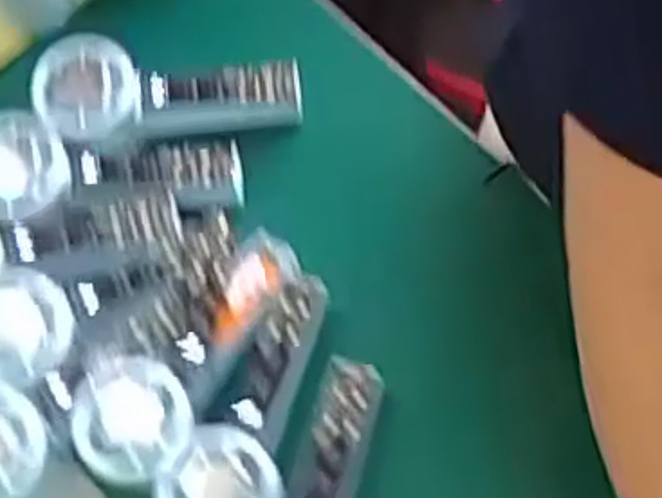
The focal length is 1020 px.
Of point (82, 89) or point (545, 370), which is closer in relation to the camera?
point (545, 370)

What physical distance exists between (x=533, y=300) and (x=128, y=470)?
0.227 meters

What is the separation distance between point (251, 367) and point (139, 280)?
83 millimetres

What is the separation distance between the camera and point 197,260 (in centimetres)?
59.3

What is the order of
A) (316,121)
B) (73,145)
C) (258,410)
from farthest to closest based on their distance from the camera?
(316,121), (73,145), (258,410)

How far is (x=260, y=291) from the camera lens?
0.587 meters

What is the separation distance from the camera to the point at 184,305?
1.924ft

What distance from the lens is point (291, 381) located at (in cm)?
56.6

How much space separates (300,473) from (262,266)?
11.9 centimetres

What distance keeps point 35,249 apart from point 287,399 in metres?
0.166

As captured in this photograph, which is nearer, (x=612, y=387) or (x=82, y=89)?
(x=612, y=387)

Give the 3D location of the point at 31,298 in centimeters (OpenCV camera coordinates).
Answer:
(-16.0, 2.6, 58.4)

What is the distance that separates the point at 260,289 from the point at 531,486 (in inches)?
7.27

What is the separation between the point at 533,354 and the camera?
0.560 m

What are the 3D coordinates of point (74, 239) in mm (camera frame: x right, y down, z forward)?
(-143, -6, 604)

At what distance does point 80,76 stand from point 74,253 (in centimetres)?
10.6

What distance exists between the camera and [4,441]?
1.826 ft

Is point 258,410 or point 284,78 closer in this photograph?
point 258,410

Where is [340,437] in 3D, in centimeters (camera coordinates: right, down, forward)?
(0.6, 9.9, 55.2)

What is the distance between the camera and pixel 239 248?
59.8 centimetres

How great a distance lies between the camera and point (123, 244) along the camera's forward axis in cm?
60.7

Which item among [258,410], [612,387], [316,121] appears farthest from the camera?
[316,121]

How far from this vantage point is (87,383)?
0.561m
